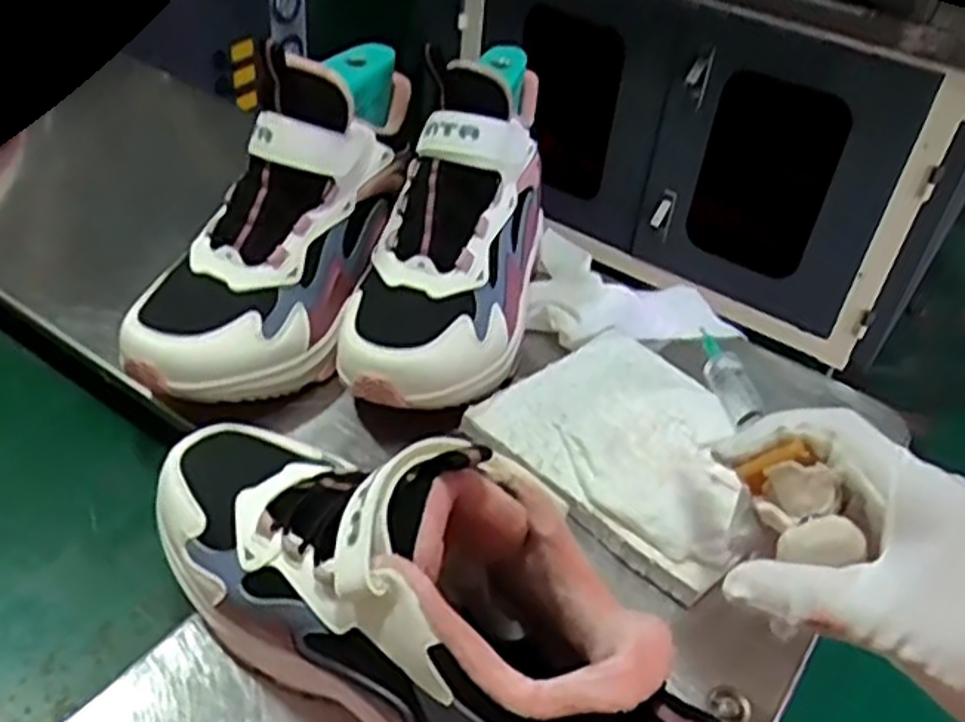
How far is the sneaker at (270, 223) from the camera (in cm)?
48.8
